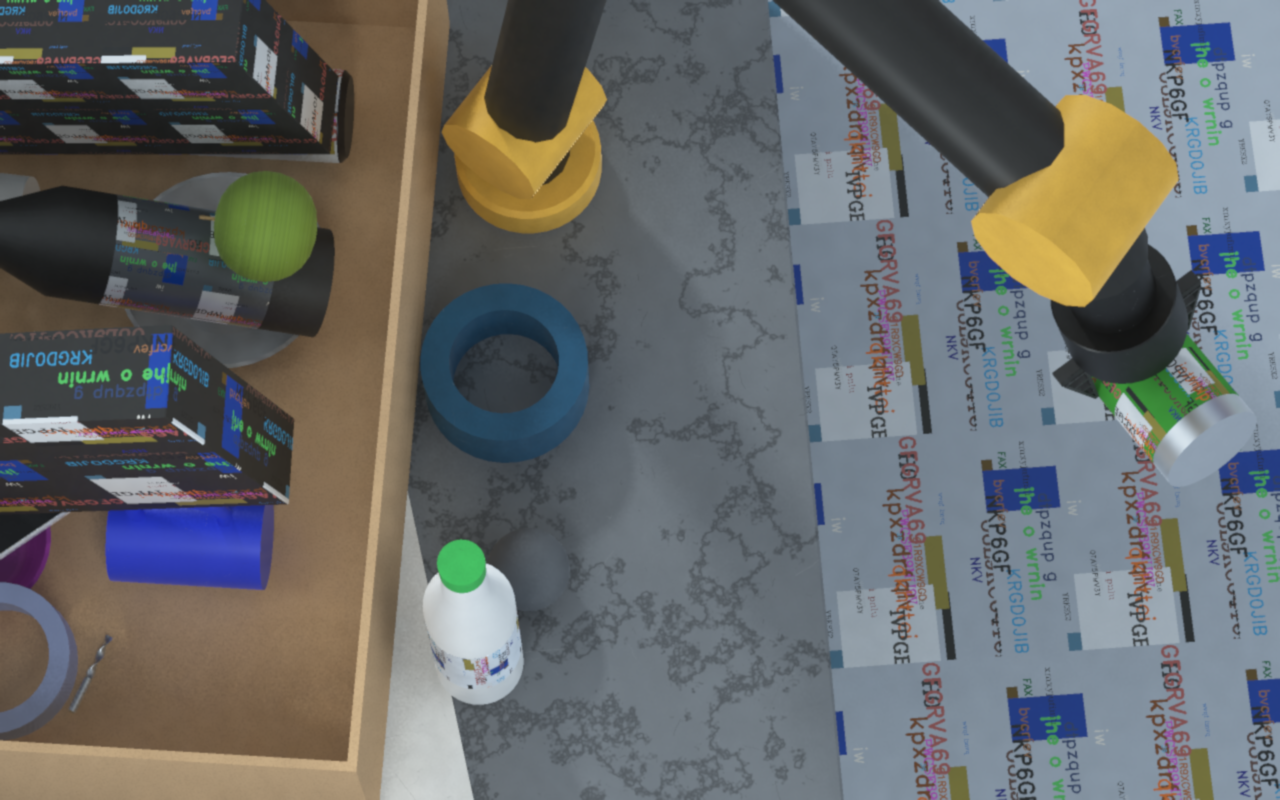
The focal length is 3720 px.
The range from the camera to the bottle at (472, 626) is 2.38 metres.
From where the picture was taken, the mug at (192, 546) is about 2.50 metres away.
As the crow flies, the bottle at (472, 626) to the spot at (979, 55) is 0.57 metres.
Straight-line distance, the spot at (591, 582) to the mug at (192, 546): 0.28 metres.
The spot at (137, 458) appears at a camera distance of 2.34 metres.
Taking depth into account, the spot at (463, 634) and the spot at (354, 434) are 0.26 metres apart.
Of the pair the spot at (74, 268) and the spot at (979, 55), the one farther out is the spot at (74, 268).
